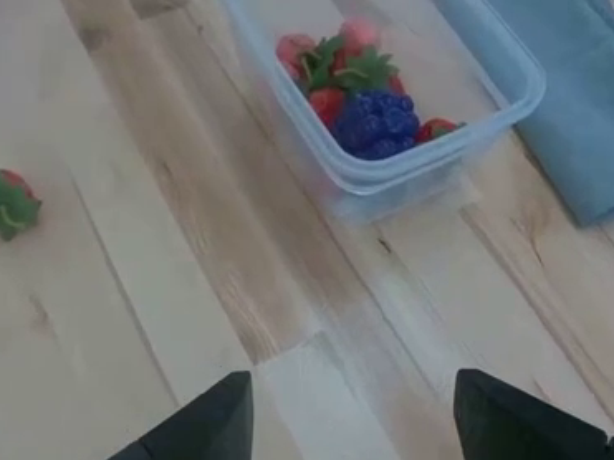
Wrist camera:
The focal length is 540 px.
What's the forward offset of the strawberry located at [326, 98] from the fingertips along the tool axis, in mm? 246 mm
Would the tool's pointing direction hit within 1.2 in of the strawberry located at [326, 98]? nope
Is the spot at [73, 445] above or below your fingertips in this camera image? below
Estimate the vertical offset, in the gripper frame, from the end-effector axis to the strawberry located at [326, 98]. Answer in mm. 54 mm up
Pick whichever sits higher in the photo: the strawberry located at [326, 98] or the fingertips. the strawberry located at [326, 98]
